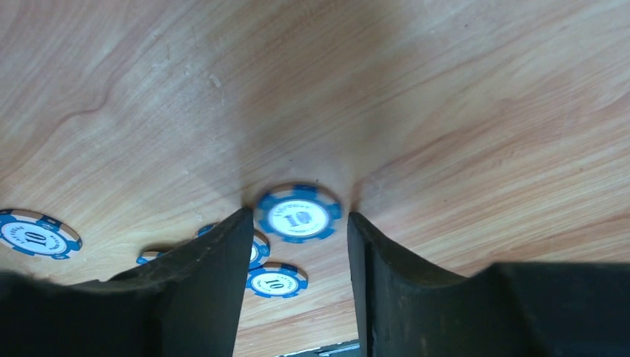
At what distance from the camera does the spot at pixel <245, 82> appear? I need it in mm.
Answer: ~102 millimetres
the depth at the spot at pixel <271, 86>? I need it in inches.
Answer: ~4.0 inches
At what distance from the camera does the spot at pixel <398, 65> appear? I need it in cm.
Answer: ~9.8 centimetres
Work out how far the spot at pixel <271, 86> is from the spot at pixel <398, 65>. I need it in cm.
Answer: ~4.0 centimetres
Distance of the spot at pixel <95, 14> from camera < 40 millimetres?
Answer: No
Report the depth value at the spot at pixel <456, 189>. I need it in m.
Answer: ~0.137 metres
